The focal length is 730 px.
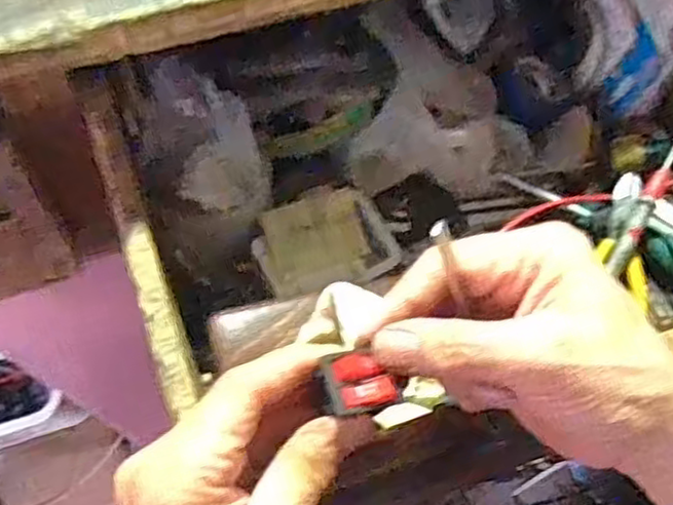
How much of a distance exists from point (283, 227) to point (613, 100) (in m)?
0.251

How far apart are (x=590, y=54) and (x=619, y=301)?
0.304 metres

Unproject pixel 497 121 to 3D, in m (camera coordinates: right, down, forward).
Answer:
(0.107, -0.083, 0.495)

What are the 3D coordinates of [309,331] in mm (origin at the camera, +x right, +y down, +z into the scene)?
(-14, 45, 397)

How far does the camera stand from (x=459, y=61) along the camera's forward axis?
0.500m

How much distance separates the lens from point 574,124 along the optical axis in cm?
51.0

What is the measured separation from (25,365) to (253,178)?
0.387 meters

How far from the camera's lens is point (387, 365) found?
10.82 inches

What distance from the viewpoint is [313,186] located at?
0.505 m

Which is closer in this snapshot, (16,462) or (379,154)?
(379,154)

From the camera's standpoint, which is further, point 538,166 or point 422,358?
point 538,166

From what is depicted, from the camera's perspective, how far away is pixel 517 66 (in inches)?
20.11

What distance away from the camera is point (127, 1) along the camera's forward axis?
1.109ft

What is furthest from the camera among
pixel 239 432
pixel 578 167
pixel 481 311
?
pixel 578 167

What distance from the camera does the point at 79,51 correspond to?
0.336 m

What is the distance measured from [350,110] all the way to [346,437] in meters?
0.280

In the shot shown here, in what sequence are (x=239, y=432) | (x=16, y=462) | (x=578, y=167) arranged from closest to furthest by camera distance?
(x=239, y=432) → (x=578, y=167) → (x=16, y=462)

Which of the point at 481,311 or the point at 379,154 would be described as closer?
the point at 481,311

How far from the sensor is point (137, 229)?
0.380 metres

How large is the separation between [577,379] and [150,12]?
238 mm

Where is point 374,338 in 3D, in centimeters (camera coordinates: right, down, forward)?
(1.5, 3.4, 27.9)

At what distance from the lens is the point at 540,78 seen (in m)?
0.517

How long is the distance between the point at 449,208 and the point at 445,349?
24.2 cm
